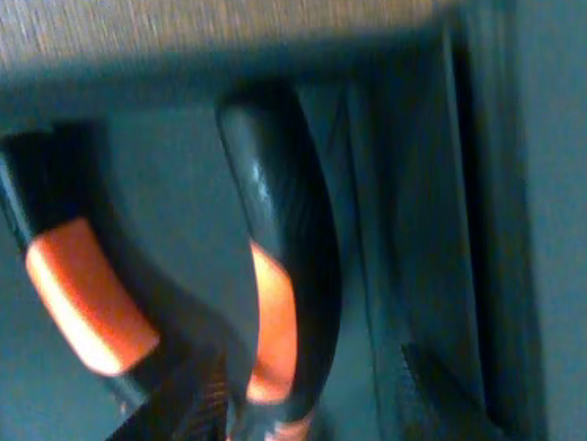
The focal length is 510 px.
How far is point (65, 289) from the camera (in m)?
0.133
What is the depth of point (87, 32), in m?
0.139
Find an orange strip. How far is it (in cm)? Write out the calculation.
Pixel: (110, 334)
Edge pixels: (46, 233), (130, 366)
Apparent size = √((130 - 46)² + (366 - 233)²) = 157 px
True size ≈ 4.2 cm
Depth = focal length · true size / apparent size = 510 · 4.2 / 157 = 13.6 cm
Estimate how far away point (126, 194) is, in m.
0.143
